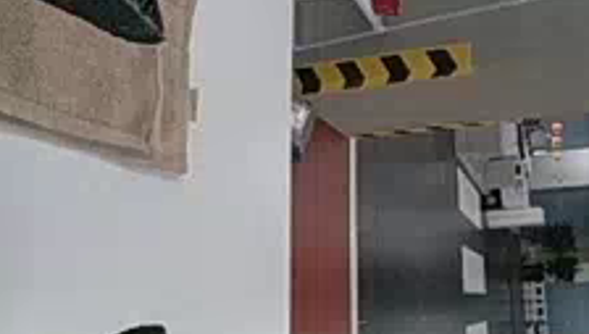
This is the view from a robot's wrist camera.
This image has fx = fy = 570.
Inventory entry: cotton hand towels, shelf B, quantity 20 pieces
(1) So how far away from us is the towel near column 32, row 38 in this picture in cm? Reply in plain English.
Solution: Close to 31.8 cm.
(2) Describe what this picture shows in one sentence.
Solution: A sideways view shows a white surface with a tan towel and dark objects at its edges, beside an indoor space with a grey floor, a reddish strip and yellow-and-black chevron markings.
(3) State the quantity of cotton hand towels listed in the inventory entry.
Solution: 20 pieces
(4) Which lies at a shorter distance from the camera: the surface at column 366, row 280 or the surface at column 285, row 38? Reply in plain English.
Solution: The surface at column 285, row 38 is closer.
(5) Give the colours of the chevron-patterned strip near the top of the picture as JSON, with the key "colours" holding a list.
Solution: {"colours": ["yellow", "black"]}
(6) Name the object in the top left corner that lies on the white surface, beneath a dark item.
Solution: A folded towel
